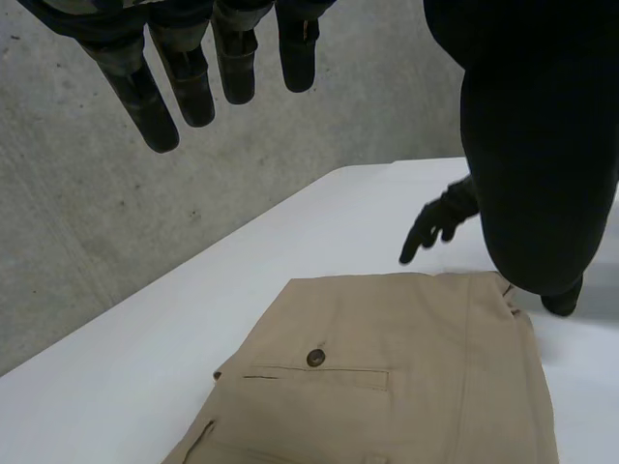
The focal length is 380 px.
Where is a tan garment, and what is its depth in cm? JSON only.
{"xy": [398, 367], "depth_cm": 31.3}
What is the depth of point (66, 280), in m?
0.607
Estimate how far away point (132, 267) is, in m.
0.680
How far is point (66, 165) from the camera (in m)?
0.593
